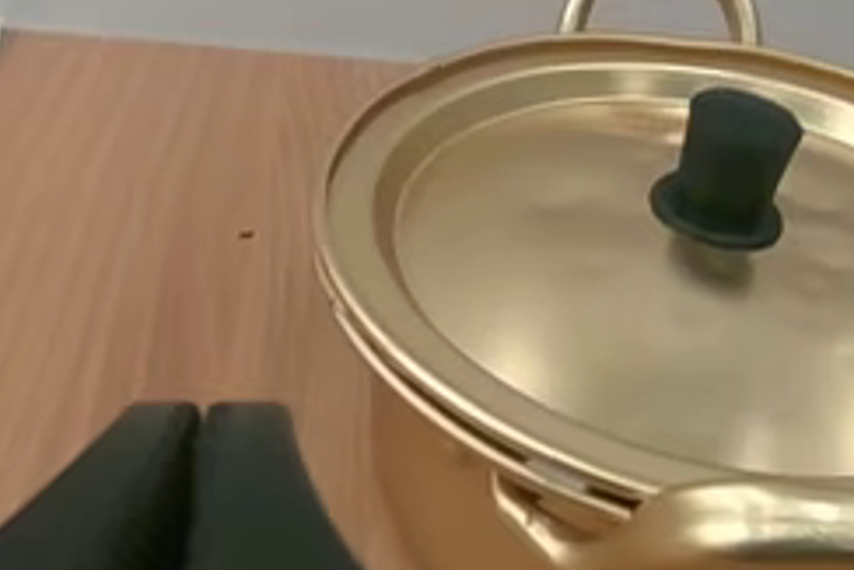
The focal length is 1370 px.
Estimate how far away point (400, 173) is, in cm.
30.6
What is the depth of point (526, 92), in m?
0.339
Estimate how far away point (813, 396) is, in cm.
24.3
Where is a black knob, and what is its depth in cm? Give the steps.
Pixel: (733, 166)
Opposite edges: (707, 246), (744, 93)
Apparent size = sqrt((744 - 707)^2 + (246 - 93)^2) = 157 px
Real size ≈ 3.2 cm
Distance from the camera = focal length * real size / apparent size = 1370 * 3.2 / 157 = 27.9 cm
